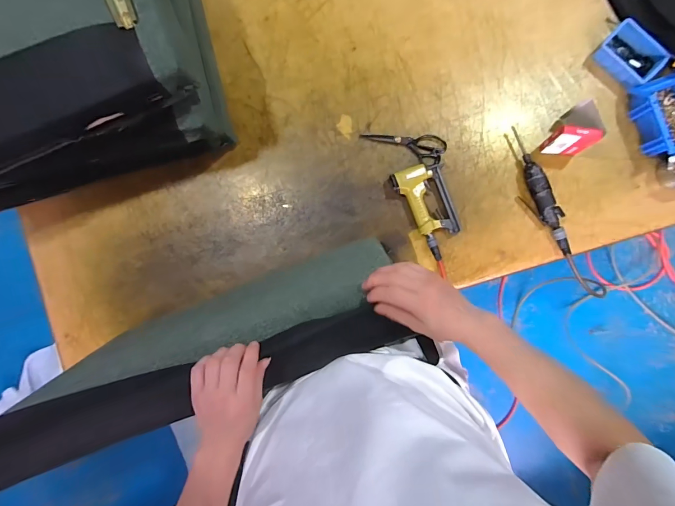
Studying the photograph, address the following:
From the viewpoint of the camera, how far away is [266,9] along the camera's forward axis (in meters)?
0.973

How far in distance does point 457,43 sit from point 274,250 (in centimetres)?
72.5

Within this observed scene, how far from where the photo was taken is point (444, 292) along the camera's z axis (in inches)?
17.96

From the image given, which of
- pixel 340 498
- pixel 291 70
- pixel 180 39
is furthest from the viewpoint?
pixel 291 70

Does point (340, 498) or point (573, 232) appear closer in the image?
point (340, 498)

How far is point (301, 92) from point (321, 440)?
2.807 feet

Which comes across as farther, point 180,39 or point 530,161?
point 530,161

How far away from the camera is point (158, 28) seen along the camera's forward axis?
670mm

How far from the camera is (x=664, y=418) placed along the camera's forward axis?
1.361 metres

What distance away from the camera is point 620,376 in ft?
4.600

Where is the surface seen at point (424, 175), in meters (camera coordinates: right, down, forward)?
(0.218, -0.191, 0.874)

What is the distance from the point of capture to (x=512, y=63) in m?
0.902

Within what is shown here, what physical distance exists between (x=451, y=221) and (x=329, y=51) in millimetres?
550

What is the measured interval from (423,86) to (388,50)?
13.2cm

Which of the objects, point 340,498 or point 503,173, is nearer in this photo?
point 340,498

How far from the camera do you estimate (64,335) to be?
98.7 centimetres

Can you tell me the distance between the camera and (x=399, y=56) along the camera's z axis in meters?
0.931

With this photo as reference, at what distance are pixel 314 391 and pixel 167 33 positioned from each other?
684 mm

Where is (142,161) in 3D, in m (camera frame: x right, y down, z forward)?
(-0.507, -0.239, 0.958)

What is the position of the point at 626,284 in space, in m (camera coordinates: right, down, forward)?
(1.147, 0.127, 1.355)

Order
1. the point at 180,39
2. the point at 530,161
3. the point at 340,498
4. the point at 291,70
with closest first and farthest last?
the point at 340,498
the point at 180,39
the point at 530,161
the point at 291,70

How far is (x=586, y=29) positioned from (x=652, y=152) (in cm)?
34.7

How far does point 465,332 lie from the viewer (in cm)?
45.2
